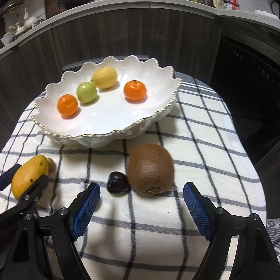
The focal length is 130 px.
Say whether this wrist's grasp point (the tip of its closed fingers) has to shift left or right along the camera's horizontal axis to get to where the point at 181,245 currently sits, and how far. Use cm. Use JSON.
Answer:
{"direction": "right", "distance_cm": 4.7}

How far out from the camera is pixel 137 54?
0.665 m

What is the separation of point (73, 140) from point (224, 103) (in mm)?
346

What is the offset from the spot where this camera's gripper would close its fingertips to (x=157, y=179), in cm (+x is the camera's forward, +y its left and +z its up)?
(0.4, -1.6, 0.5)

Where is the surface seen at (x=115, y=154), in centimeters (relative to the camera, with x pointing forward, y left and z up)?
(19.9, 3.7, -2.2)

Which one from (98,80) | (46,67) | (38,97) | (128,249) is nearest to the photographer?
(128,249)

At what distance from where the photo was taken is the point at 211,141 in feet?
0.690

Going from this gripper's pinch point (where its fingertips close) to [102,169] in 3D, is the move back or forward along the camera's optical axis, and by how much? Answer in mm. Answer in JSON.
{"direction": "forward", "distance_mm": 57}

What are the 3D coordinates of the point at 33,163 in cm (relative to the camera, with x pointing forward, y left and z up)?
(13.5, 14.4, -2.8)

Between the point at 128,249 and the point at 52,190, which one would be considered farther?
the point at 52,190

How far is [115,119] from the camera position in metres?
0.238

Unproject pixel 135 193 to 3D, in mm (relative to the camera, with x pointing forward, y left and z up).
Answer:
(161, 6, -68)

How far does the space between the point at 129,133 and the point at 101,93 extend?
0.621 ft

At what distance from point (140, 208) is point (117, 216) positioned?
29 mm

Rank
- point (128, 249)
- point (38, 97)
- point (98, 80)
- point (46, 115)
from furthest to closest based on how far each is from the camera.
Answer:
point (38, 97) → point (98, 80) → point (46, 115) → point (128, 249)

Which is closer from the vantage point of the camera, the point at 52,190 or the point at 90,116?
the point at 52,190

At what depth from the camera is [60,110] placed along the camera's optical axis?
0.740ft

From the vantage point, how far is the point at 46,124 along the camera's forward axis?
18.6 centimetres

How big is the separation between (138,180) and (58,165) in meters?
0.142

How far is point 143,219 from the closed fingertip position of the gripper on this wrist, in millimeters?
52

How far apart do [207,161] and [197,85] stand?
0.251 m

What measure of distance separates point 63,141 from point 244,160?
0.299 meters

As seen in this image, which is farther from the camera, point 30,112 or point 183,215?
point 30,112

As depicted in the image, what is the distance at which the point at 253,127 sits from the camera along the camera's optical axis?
36.6cm

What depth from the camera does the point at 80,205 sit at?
0.073 meters

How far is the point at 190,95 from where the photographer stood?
29.8 cm

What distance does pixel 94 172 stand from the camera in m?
0.180
